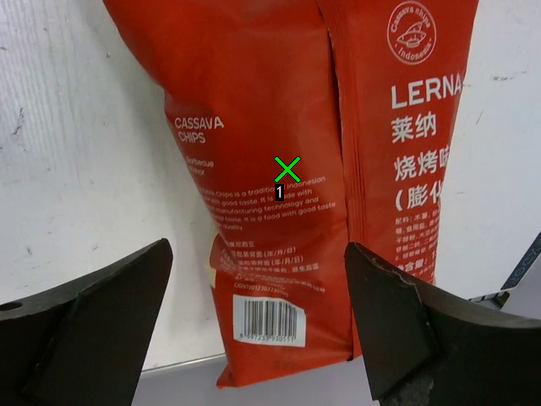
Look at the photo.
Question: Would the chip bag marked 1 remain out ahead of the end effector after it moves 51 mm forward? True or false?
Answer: false

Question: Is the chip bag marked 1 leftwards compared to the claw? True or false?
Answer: false

